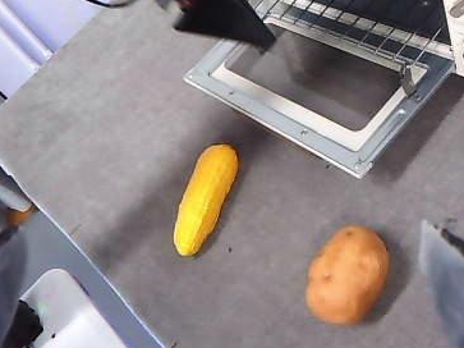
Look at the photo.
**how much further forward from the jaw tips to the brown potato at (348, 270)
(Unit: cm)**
31 cm.

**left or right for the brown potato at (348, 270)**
Right.

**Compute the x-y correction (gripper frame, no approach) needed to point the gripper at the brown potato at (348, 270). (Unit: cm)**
Right by 10 cm, down by 22 cm.

